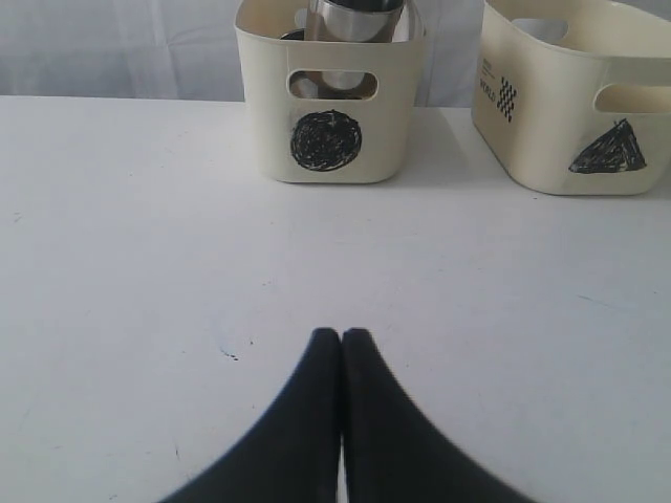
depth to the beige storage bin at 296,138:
47.8cm
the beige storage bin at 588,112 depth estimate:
44.8cm
